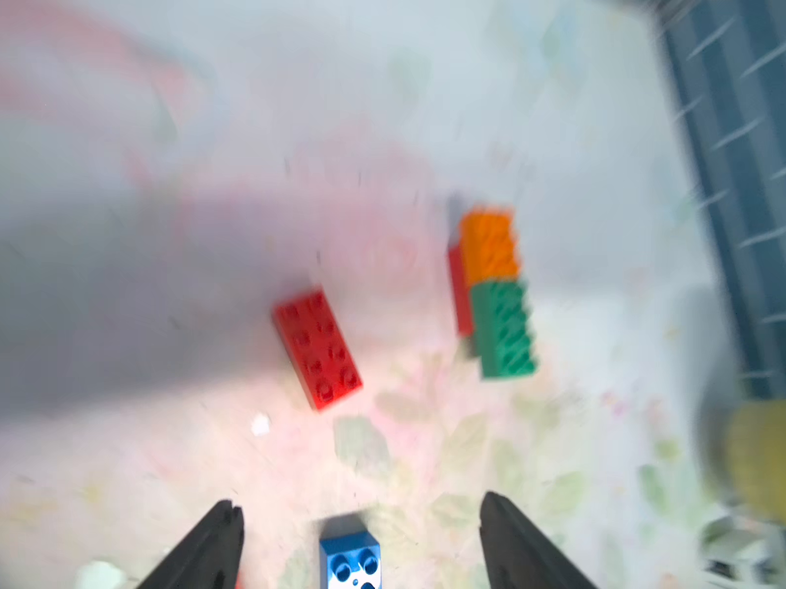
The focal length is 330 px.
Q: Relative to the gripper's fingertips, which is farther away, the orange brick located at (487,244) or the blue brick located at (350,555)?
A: The orange brick.
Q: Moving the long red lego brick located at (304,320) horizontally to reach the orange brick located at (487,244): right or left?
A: Right.
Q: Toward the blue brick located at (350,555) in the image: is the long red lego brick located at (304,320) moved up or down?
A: Down.
